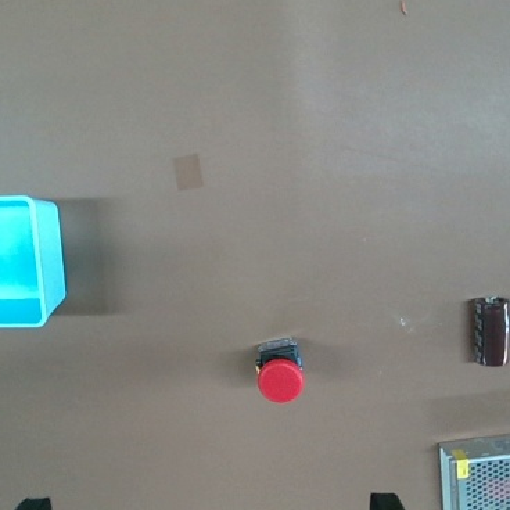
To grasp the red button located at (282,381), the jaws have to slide right.
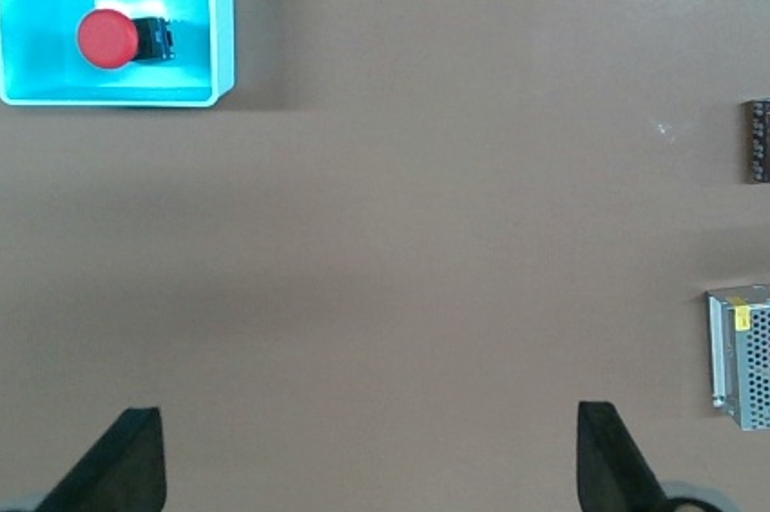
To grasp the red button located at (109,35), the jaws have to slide left.
